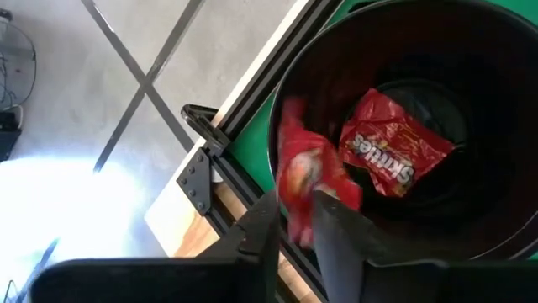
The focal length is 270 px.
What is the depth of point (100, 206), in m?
1.919
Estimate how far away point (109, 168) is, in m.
1.839
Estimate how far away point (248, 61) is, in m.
1.263
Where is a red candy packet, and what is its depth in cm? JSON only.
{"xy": [389, 146], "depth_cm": 23.1}
